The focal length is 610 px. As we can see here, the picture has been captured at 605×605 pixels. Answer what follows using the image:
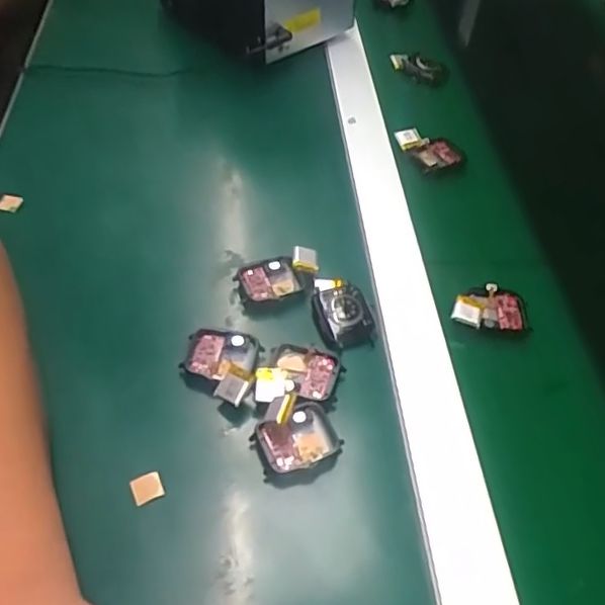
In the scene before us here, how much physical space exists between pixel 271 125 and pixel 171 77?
10.8cm

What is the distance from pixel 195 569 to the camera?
1.027 feet

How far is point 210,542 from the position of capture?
321 mm

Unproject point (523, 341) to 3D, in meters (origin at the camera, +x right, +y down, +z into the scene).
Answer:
(0.151, 0.027, 0.418)

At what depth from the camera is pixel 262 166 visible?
60.7 cm

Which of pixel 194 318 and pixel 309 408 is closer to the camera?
pixel 309 408

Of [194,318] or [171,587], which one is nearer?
[171,587]

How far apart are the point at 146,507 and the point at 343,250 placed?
1.174ft

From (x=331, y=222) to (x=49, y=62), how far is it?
31.3 cm

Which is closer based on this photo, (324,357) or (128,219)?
(324,357)

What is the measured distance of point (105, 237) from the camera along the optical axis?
1.550 feet

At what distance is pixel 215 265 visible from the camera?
443 millimetres

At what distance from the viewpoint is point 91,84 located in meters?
0.588

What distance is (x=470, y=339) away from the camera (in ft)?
1.395

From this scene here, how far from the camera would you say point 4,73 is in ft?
3.294

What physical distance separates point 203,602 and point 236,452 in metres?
0.080

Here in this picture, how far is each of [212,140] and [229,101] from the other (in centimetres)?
4.0

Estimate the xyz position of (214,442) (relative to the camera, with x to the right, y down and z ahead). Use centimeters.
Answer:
(-5.1, 8.2, 35.7)

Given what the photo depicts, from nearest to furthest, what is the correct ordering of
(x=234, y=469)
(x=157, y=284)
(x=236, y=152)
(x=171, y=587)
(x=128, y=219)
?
(x=171, y=587) → (x=234, y=469) → (x=157, y=284) → (x=128, y=219) → (x=236, y=152)

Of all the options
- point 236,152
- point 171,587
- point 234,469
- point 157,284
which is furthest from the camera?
point 236,152

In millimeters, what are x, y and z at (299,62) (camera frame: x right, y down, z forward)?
(-3, -239, 611)

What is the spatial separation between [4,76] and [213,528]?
956 millimetres

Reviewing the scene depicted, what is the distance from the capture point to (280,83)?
23.19 inches
